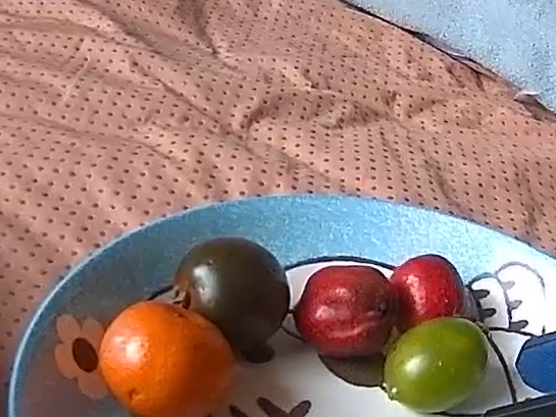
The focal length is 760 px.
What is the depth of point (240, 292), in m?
0.233
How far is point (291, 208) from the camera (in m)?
0.282
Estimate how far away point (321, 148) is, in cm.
34.5
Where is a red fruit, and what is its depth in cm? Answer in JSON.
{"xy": [345, 306], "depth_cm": 23.5}
